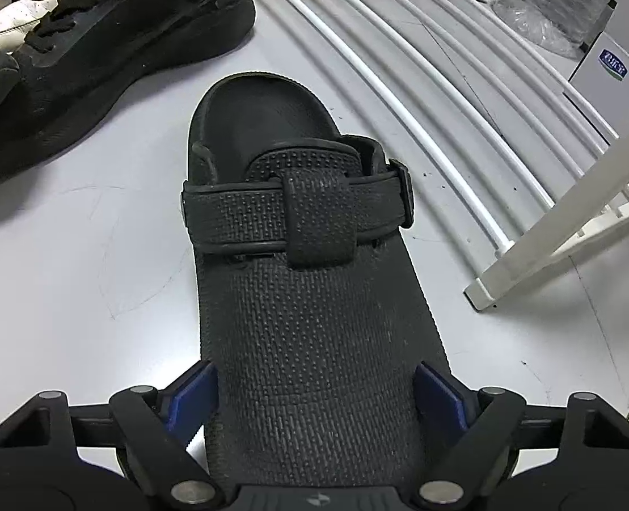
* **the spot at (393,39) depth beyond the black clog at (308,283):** 215 millimeters
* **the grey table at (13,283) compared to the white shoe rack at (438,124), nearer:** the grey table
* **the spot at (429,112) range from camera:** 345 millimeters
